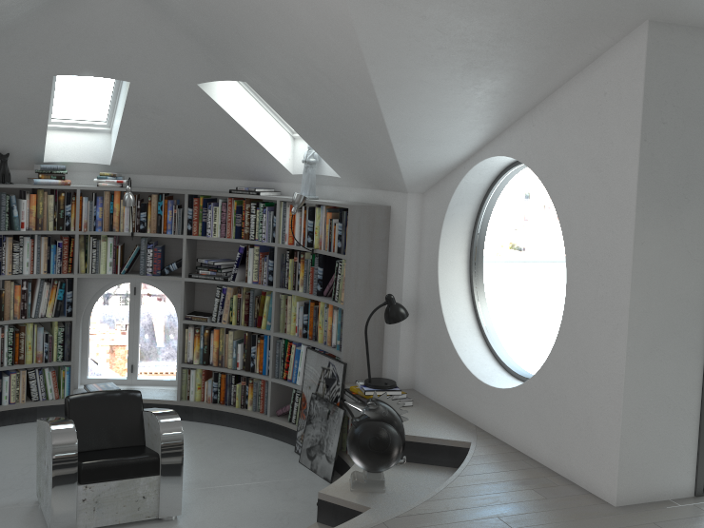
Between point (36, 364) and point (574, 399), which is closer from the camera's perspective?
point (574, 399)

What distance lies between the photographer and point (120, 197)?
7.43 metres

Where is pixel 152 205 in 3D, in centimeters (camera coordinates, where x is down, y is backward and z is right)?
(-51, -743, -177)

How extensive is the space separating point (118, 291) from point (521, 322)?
1564 centimetres

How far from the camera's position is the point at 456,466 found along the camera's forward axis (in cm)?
533

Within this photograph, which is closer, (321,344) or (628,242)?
(628,242)

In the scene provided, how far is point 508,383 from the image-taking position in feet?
18.1

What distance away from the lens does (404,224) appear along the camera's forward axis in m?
6.29

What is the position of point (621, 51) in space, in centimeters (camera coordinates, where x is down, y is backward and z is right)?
(-109, -429, 138)

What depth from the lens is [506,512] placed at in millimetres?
4261

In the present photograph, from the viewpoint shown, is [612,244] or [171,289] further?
[171,289]

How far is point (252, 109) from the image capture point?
6825 mm

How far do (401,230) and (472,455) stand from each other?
1.90 meters

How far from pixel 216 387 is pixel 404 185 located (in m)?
2.73

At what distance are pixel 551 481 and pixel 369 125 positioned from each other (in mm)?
2314

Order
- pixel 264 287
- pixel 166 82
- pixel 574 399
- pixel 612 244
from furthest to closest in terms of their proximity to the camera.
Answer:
pixel 264 287
pixel 166 82
pixel 574 399
pixel 612 244

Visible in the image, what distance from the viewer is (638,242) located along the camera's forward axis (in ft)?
14.0

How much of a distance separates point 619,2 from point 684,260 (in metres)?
1.37

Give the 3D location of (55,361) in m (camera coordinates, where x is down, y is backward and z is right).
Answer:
(0.85, -7.41, -2.60)

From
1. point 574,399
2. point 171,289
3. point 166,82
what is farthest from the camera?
point 171,289

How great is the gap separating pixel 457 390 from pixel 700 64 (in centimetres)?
267

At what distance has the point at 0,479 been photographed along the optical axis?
6.06m

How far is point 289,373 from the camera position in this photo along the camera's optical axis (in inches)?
281
